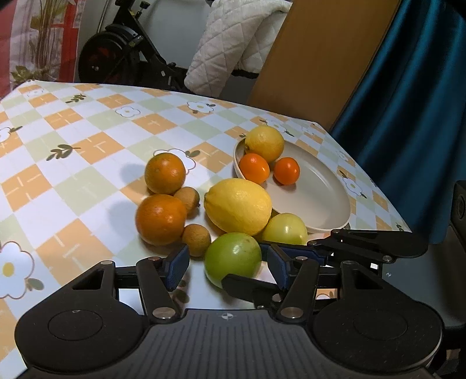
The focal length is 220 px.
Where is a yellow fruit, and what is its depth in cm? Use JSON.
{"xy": [236, 204], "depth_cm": 19.0}
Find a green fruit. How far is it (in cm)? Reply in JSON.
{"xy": [235, 253], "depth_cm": 15.2}
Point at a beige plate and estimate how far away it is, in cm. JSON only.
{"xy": [317, 198], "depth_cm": 31.5}
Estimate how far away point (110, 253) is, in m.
0.160
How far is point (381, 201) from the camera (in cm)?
42.3
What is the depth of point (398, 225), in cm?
37.8
